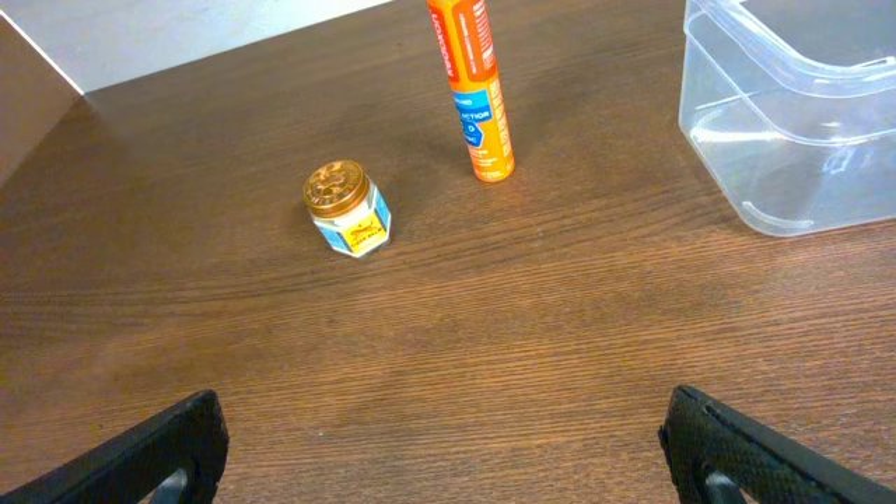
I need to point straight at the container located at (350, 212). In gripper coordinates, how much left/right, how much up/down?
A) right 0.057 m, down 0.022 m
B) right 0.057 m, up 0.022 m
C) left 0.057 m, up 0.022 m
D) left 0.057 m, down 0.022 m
D
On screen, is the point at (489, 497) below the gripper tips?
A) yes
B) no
A
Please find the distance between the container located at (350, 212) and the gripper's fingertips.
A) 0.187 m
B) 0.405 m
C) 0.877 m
A
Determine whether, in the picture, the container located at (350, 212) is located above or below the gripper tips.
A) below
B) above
B
